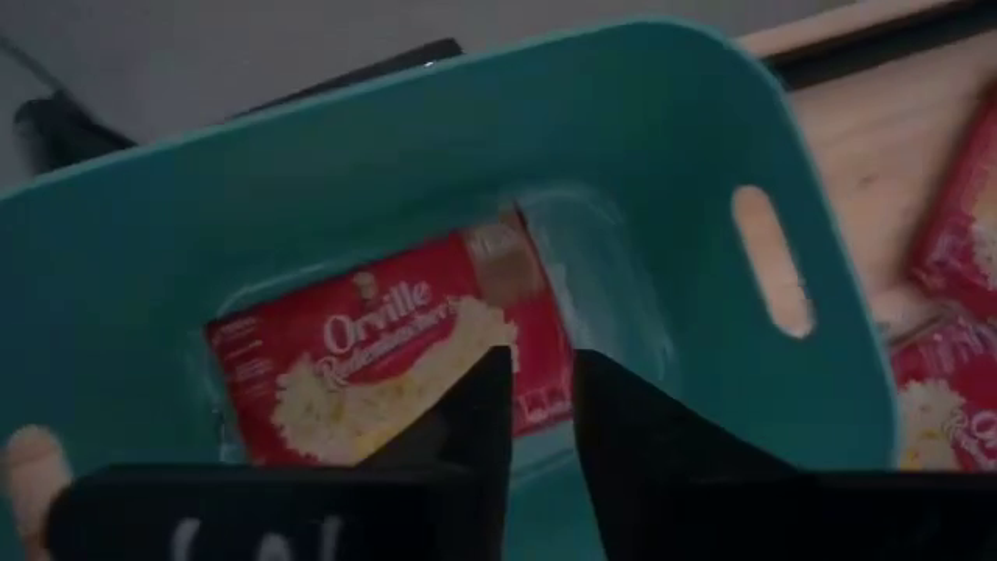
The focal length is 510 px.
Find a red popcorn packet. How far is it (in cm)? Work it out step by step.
Position in the image: (345, 356)
Edge pixels: (239, 425), (557, 309)
Span in the image = sqrt((557 - 239)^2 + (425 - 309)^2) = 338 px
Actual span: about 16.7 cm
Distance = focal length * actual span / span in the image = 510 * 16.7 / 338 = 25.2 cm
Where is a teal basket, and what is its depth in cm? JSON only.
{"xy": [625, 117], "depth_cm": 21.3}
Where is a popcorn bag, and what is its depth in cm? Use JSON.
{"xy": [954, 264], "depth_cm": 28.5}
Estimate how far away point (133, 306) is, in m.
0.192
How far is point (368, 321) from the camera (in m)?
0.253
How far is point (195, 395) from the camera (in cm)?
23.2
